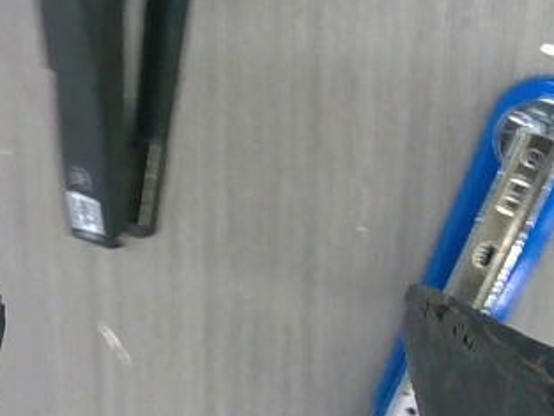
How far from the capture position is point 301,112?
28.6 cm

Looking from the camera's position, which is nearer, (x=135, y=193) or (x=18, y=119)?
(x=135, y=193)

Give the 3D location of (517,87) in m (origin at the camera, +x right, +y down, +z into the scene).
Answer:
(0.084, -0.042, 0.253)

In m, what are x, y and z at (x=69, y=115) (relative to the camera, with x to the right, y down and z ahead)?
(-0.081, -0.036, 0.267)

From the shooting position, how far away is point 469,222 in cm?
26.5

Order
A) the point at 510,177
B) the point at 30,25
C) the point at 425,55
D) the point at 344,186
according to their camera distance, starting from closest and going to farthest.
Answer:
the point at 510,177 → the point at 425,55 → the point at 344,186 → the point at 30,25

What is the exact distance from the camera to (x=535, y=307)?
272 millimetres

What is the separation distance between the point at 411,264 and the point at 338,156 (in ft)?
0.17

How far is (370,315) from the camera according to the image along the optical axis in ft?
0.97

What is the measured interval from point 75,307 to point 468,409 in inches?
10.86

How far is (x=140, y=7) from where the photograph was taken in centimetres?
29.7

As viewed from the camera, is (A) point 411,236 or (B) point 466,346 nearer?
(B) point 466,346

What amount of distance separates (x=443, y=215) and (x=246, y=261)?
0.09 m

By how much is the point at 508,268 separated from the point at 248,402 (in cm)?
14.6

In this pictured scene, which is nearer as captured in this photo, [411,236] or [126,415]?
[411,236]

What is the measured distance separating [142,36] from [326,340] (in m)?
0.15

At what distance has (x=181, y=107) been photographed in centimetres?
30.4

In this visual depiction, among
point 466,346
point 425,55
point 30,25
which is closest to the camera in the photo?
point 466,346

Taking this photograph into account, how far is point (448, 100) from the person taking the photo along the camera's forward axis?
0.27 m

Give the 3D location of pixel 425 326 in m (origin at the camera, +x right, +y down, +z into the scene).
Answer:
(0.029, 0.023, 0.137)

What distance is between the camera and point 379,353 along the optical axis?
0.30 meters

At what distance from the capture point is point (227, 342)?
327 millimetres

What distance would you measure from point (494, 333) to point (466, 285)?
0.467 feet
